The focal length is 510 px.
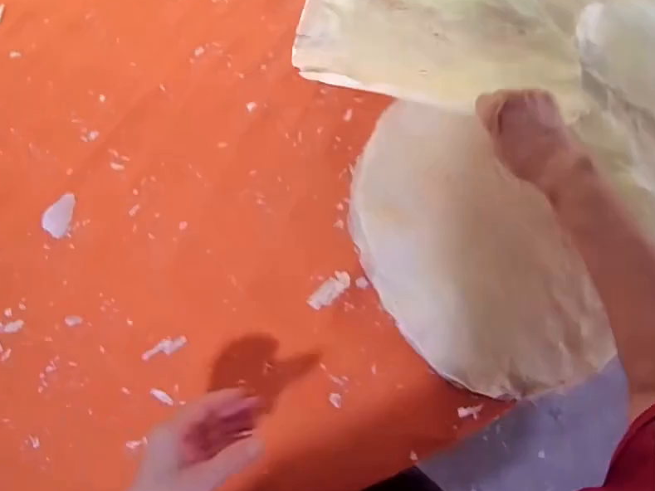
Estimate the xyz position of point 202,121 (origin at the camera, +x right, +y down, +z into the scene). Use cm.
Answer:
(-14.0, -13.6, 54.4)

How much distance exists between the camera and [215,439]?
39.5cm

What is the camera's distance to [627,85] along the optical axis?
23.04 inches

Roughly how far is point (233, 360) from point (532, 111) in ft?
1.18

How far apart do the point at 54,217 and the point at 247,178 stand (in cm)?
22.3

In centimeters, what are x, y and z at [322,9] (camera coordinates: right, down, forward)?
(-0.4, -29.1, 58.3)

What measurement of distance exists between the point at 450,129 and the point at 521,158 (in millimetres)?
146

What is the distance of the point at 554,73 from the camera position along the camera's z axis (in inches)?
22.03

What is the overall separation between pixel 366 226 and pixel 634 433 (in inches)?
12.90

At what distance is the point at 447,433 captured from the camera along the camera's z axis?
0.48 metres

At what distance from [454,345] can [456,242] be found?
0.11 metres

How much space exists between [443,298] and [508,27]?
36.7cm

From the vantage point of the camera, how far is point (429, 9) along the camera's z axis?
0.59 metres

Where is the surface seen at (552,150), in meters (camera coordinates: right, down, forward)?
(0.186, -0.073, 0.385)

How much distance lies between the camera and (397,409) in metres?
0.48

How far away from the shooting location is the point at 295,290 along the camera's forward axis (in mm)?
506

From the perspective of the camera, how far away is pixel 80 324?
0.48m

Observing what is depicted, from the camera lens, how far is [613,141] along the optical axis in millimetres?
562
